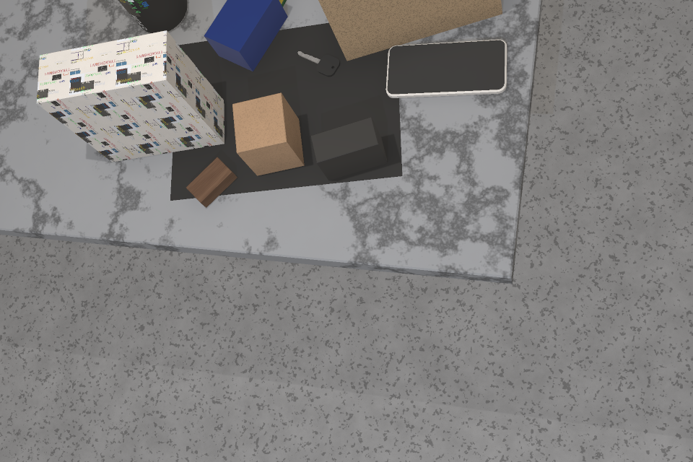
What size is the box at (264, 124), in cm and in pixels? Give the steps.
True span ≈ 9.3 cm
Edge pixels: (259, 97), (275, 171)
Span in the image = sqrt((275 - 259)^2 + (171 - 97)^2) = 76 px
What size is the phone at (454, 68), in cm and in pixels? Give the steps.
True span ≈ 14.4 cm
Edge pixels: (387, 71), (506, 66)
Span in the image = sqrt((506 - 387)^2 + (71 - 66)^2) = 119 px
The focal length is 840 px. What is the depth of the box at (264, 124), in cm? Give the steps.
Depth = focal length * true span / span in the image = 840 * 9.3 / 76 = 102.8 cm
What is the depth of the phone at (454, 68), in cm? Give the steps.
Depth = focal length * true span / span in the image = 840 * 14.4 / 119 = 101.6 cm
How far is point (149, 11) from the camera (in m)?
1.093
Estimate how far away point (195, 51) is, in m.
1.124
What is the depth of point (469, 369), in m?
1.612
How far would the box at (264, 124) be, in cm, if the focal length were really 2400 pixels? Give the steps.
Depth = focal length * true span / span in the image = 2400 * 9.3 / 76 = 293.7 cm
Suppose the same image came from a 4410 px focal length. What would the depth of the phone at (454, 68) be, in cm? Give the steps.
Depth = focal length * true span / span in the image = 4410 * 14.4 / 119 = 533.6 cm
